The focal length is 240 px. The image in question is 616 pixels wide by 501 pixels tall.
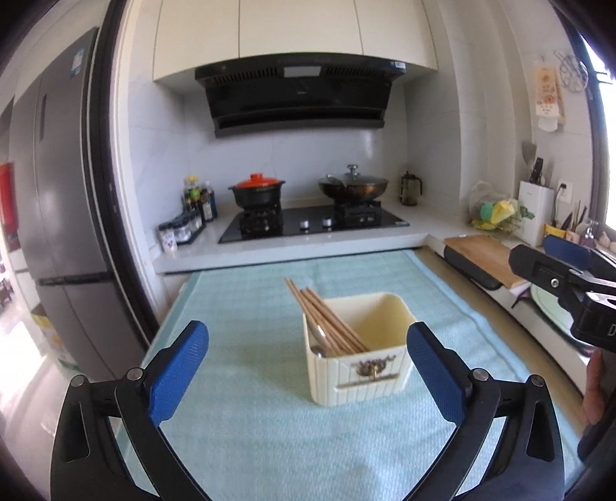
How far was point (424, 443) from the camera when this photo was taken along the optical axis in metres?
0.231

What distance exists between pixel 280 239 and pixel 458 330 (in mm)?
637

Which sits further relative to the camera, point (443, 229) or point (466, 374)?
point (443, 229)

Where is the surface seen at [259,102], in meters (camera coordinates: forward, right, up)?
(0.930, -0.218, 0.711)

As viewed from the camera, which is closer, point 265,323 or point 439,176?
point 265,323

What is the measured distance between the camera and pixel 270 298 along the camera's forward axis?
62.2 cm

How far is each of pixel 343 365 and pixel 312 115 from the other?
113.8 centimetres

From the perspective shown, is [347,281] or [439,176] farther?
[439,176]

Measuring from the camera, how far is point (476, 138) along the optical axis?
75.8cm

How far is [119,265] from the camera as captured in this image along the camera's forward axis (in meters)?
0.665

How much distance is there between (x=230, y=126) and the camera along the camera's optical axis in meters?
1.026

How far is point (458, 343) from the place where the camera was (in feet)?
1.309

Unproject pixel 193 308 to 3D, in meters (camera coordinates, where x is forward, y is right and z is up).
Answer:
(0.581, -0.304, -0.144)

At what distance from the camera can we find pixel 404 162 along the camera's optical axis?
1.263 metres

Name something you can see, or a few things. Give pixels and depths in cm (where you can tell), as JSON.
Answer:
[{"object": "pale green mat", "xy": [250, 424], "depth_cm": 29.4}, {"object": "spoon", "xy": [319, 351]}]

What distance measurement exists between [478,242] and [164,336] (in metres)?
0.967

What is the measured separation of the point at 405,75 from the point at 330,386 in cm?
133.9

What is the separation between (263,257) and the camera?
78.3 centimetres
